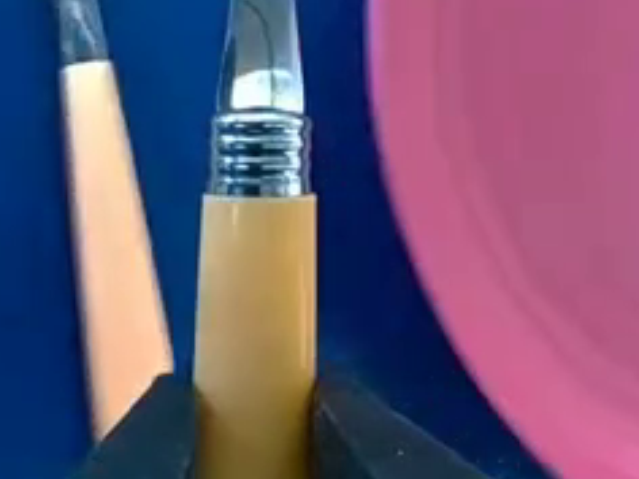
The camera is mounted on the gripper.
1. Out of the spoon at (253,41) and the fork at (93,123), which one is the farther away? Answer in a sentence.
The fork is further away.
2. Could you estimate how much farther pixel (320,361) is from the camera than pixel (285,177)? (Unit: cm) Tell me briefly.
Around 12.3 cm deeper.
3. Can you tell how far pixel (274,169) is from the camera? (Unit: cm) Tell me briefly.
About 10.1 cm from the camera.
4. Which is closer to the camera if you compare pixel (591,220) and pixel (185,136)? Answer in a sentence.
That would be pixel (185,136).
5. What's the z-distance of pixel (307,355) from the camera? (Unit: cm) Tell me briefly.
10.3 cm from the camera.
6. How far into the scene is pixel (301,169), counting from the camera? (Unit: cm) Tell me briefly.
Roughly 10.3 cm.
